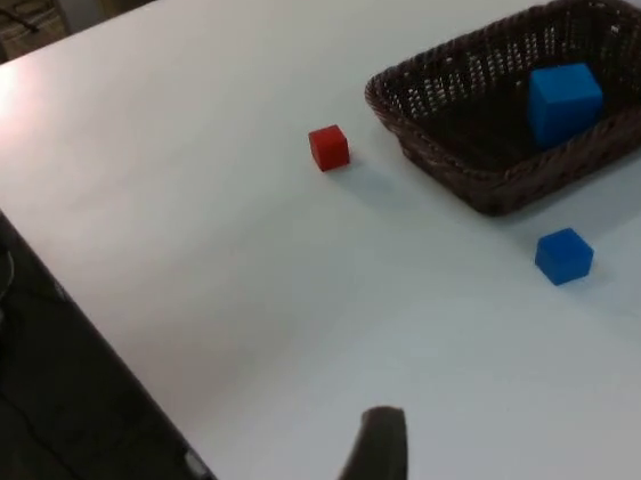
- camera depth of the small red block seen at (327, 141): 640 millimetres
- sensor-to-small blue block seen at (564, 258) distance: 517 millimetres
- the small blue block seen at (564, 258) width (real): 42 millimetres
- width of the small red block seen at (327, 141) in scene: 33 millimetres
- camera range to the basket: 682 millimetres
